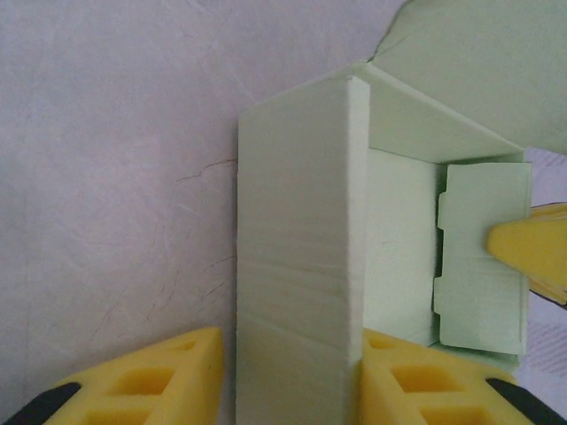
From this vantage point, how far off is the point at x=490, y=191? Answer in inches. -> Somewhere near 6.9 in.
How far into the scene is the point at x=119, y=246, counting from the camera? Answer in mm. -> About 80 mm.
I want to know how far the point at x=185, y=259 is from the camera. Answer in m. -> The depth is 0.092 m.
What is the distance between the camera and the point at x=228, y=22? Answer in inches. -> I'd estimate 3.9 in.
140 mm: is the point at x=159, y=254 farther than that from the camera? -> no
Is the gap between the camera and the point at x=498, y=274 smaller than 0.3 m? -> yes
